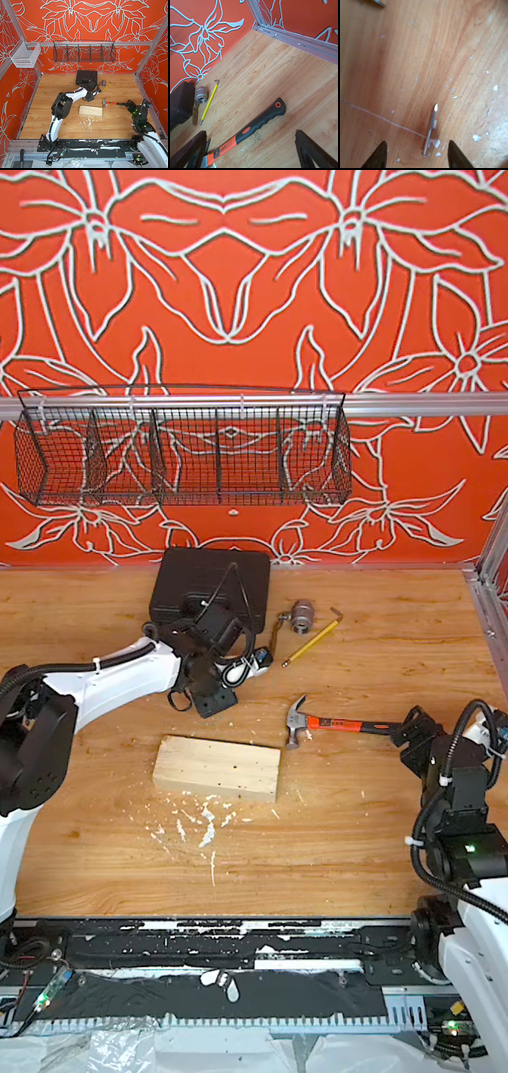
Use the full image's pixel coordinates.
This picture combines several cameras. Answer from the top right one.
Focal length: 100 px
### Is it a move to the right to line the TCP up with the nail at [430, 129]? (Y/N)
Y.

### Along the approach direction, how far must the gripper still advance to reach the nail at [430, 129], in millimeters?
22 mm.

